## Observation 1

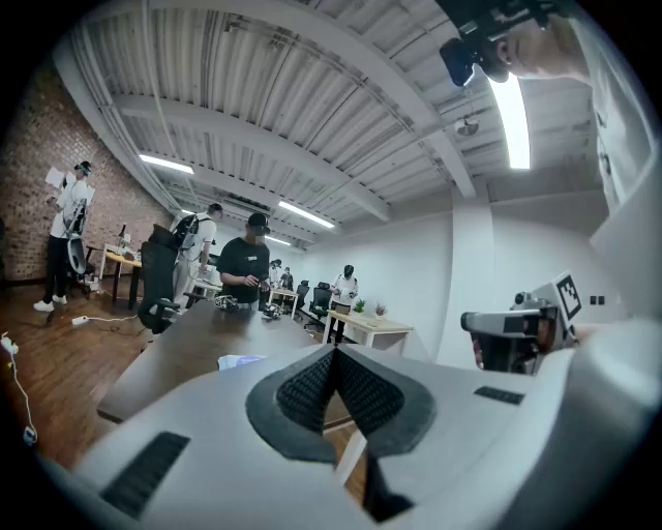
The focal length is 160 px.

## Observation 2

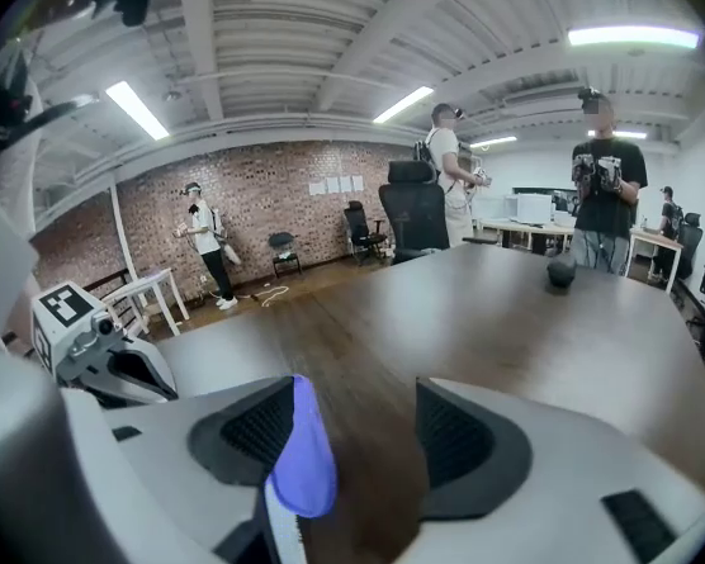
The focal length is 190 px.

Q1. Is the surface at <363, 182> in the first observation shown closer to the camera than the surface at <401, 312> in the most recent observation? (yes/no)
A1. no

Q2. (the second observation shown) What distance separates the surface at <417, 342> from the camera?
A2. 0.27 metres

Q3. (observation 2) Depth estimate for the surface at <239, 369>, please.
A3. 0.26 metres

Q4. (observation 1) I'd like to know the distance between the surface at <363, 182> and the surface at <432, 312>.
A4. 2.44 metres

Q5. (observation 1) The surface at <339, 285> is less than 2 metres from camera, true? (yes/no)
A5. no

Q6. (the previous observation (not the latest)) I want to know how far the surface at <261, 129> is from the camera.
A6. 1.64 metres

